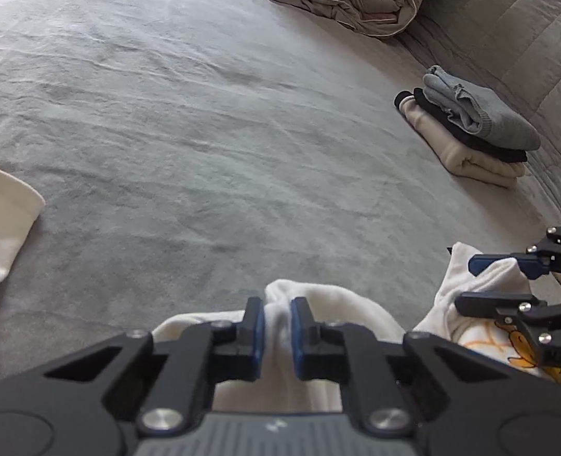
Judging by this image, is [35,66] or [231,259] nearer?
[231,259]

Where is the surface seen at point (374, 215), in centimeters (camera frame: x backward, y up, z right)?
(-37.6, 1.2, 9.3)

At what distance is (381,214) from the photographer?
381mm

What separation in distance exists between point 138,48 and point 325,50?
417 millimetres

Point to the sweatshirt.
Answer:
[333, 316]

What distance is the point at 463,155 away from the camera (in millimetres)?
526

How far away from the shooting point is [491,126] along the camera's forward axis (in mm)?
483

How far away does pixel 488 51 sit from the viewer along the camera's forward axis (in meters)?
0.878

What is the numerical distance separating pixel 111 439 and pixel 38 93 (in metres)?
0.340

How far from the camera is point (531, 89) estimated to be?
2.522ft

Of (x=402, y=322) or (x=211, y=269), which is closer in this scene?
(x=211, y=269)

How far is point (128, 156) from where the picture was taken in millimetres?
286

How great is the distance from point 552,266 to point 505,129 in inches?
14.32

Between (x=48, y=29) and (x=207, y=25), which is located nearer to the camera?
(x=48, y=29)

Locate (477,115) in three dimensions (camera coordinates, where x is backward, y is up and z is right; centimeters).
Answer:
(-47.7, 15.5, 27.6)

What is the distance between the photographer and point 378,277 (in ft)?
1.016

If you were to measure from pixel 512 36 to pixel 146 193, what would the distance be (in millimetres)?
1030

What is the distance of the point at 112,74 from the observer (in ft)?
1.183
